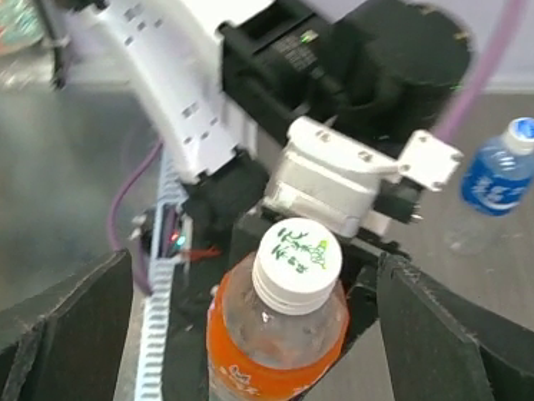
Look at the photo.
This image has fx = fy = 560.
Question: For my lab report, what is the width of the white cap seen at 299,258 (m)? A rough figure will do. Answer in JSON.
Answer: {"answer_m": 0.03}

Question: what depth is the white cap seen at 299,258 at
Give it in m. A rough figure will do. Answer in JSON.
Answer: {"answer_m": 0.19}

